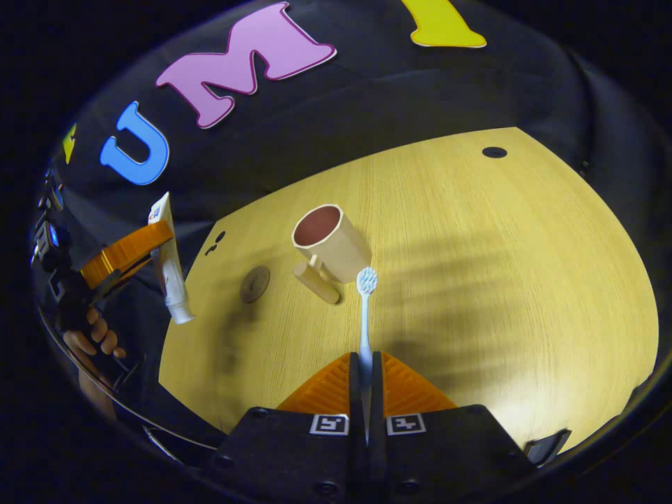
Which of the desktop at (488, 279) and the spot at (370, 169) is at the greater distance from the camera? Tell me briefly.

The farther one is the spot at (370, 169).

Say how far the spot at (265, 298) is from the desktop at (488, 279). Tell me briefly.

I'd say 0.362 m.

Could you estimate how far the cup at (327, 241) is from the camera? Tell me briefly.

0.260 m from the camera.

